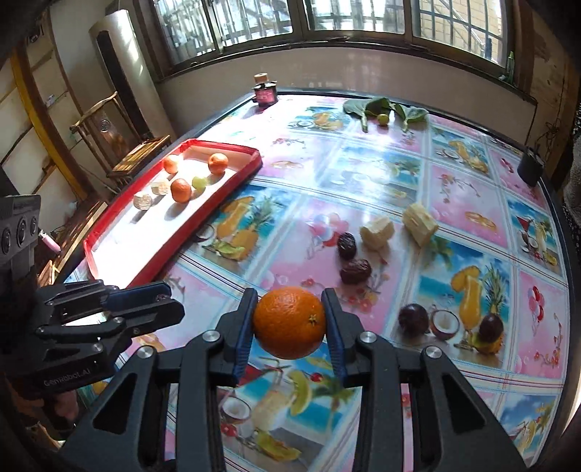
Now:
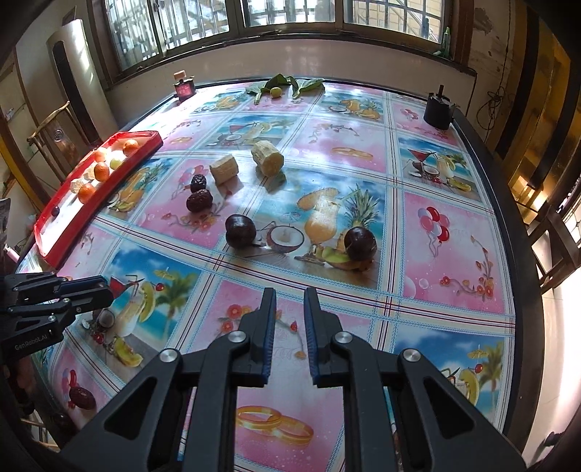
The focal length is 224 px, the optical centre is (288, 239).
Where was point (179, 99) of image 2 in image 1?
[260, 105]
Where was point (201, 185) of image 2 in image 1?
[353, 250]
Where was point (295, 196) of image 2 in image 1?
[448, 275]
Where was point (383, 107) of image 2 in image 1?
[486, 155]
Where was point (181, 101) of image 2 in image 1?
[261, 107]
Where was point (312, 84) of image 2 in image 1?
[419, 116]
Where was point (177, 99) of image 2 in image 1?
[256, 104]
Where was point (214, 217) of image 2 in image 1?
[373, 294]
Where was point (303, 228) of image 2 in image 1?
[458, 313]
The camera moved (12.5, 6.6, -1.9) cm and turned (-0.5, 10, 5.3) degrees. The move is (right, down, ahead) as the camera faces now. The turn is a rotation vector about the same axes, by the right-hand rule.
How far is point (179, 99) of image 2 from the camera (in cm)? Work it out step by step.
Match in image 1: (260, 105)
Lens distortion: too large to triangulate
Estimated depth ≈ 51.0 cm
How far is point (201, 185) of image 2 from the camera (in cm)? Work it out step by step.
Match in image 1: (353, 250)
Lens distortion: too large to triangulate
Estimated depth ≈ 23.6 cm
